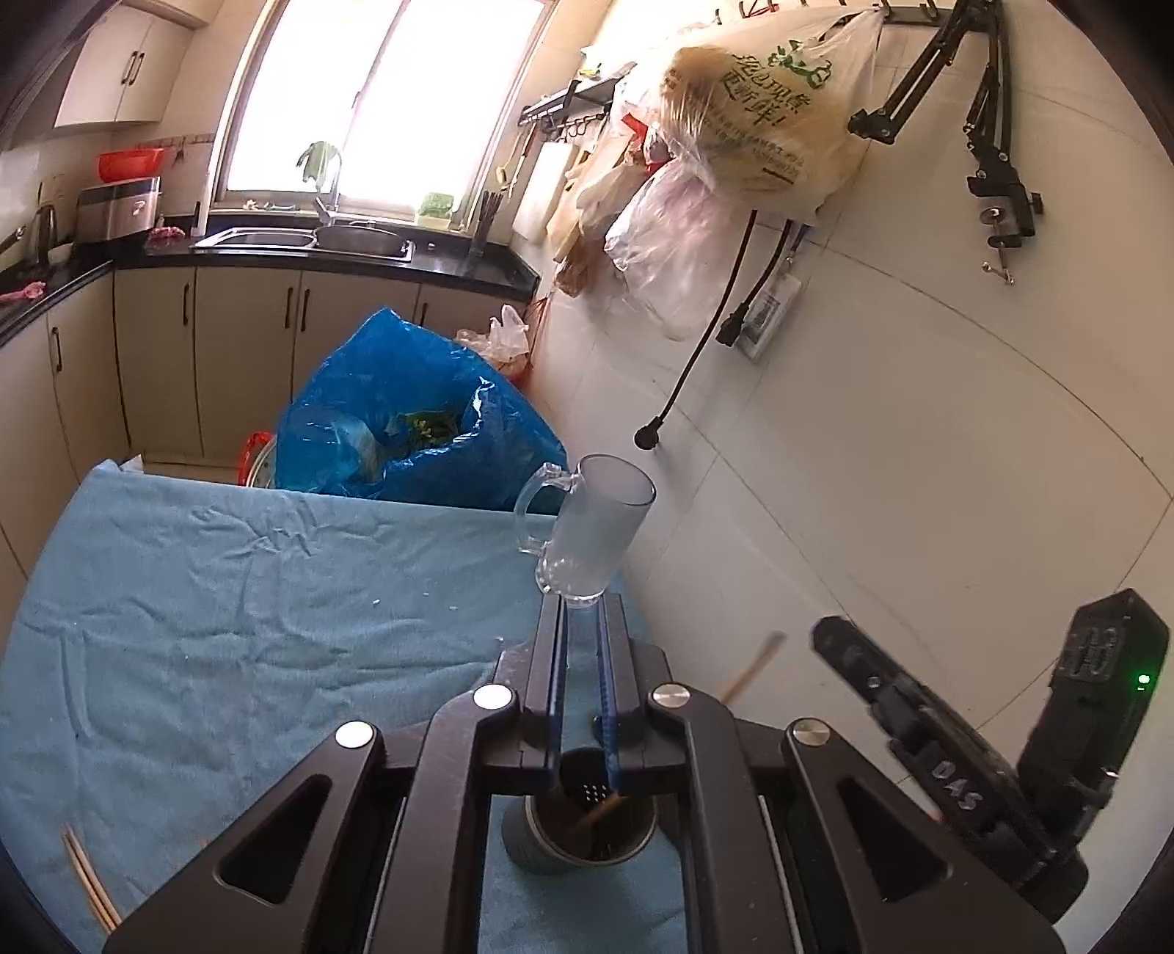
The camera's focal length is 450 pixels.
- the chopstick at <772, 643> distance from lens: 45.9 centimeters
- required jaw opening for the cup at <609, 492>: 11.9 centimeters
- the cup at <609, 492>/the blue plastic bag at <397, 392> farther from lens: the blue plastic bag
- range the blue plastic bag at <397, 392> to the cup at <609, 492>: 45.6 centimeters
